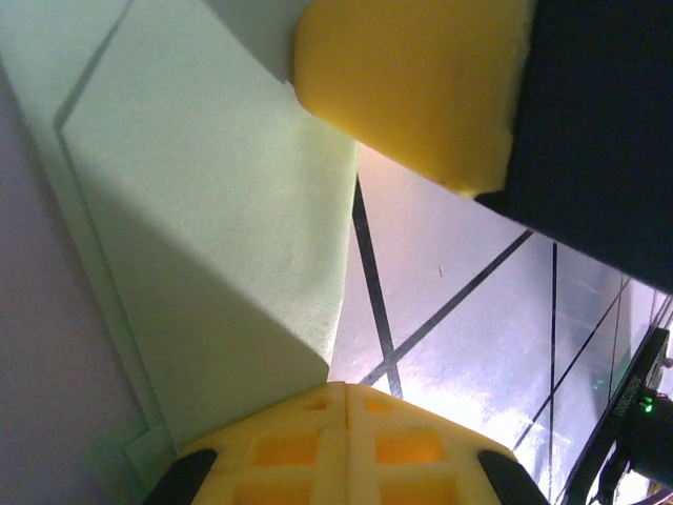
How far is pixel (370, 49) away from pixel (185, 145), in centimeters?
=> ~2.9 cm
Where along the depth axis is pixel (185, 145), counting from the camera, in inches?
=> ~2.4 in
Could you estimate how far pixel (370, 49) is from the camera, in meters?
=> ~0.055 m
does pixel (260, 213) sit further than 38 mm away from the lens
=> Yes
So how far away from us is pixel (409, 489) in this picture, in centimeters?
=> ~5.9 cm
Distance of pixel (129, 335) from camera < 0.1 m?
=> Yes
